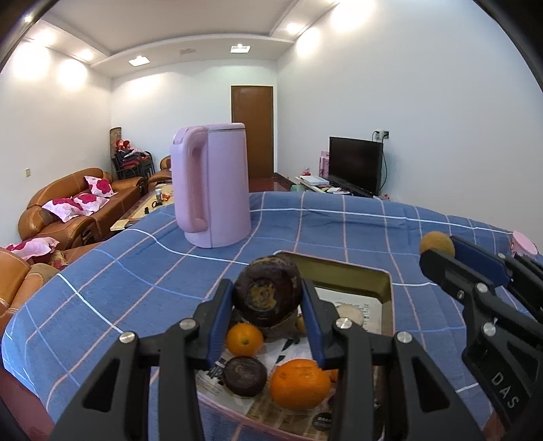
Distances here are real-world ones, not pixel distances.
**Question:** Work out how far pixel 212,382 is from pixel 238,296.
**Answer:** I get 4.1in.

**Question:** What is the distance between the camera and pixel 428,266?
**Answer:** About 3.7in from the camera.

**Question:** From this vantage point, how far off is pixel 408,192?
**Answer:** About 50.9in from the camera.

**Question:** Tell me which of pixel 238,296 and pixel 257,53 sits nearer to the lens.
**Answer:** Pixel 238,296 is in front.

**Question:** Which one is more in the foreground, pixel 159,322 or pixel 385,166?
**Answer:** Pixel 159,322 sits closer.

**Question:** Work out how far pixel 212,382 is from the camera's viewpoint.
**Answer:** It's about 5.6in away.

